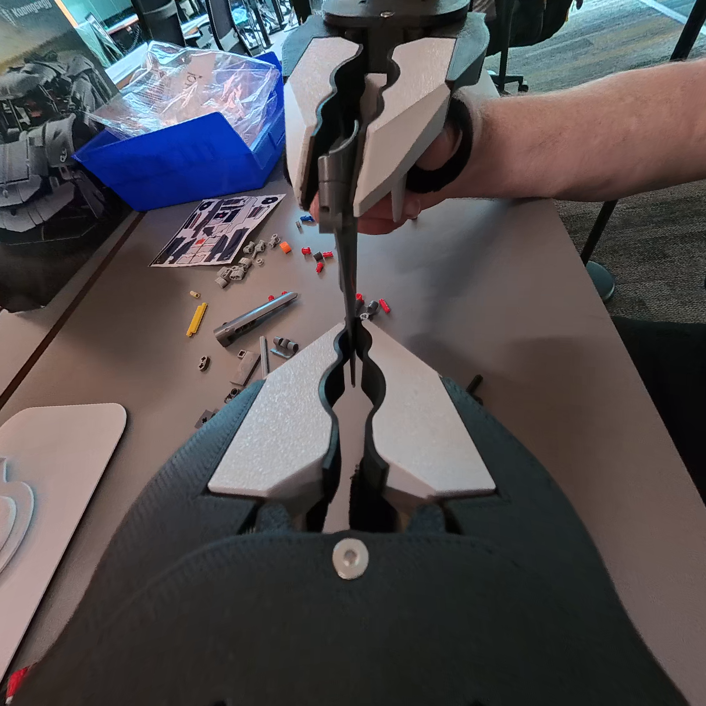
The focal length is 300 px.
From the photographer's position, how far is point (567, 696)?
0.120 ft

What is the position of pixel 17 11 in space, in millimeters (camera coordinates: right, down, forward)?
(-444, -451, 391)

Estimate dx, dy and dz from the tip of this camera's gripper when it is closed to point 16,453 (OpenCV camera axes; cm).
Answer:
(-31.4, 10.9, 12.5)

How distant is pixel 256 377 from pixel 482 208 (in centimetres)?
27.1

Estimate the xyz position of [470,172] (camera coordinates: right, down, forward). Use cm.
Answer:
(9.4, -14.6, 23.9)

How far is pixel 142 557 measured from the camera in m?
0.05

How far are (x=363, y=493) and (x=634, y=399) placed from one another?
0.17m

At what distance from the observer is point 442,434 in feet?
0.25

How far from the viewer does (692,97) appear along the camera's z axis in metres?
0.21

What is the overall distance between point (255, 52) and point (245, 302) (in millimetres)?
5918

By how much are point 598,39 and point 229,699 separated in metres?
3.37

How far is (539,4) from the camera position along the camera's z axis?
1312mm

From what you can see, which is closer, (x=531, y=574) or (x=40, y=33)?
(x=531, y=574)

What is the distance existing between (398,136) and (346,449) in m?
0.17

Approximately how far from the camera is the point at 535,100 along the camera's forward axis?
0.23 m

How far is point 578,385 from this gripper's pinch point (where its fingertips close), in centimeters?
14.7

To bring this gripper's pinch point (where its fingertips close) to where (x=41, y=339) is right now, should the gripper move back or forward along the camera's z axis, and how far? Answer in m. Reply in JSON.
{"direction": "forward", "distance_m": 0.231}

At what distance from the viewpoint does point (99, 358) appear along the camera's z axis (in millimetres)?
328

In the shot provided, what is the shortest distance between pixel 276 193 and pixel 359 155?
0.38m

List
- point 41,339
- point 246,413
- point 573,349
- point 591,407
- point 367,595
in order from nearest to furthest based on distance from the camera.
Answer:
point 367,595
point 246,413
point 591,407
point 573,349
point 41,339

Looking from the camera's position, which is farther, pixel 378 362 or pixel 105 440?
pixel 105 440

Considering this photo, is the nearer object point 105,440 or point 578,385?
point 578,385

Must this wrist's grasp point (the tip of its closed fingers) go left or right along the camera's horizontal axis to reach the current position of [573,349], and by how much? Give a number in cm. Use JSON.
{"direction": "right", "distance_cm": 14.6}

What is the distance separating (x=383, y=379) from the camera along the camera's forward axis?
0.09 meters

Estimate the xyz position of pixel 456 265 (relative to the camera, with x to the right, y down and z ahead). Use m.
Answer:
(0.092, -0.078, 0.263)

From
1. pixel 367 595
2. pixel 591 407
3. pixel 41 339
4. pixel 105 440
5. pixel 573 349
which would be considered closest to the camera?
pixel 367 595

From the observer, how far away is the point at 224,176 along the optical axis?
0.43 metres
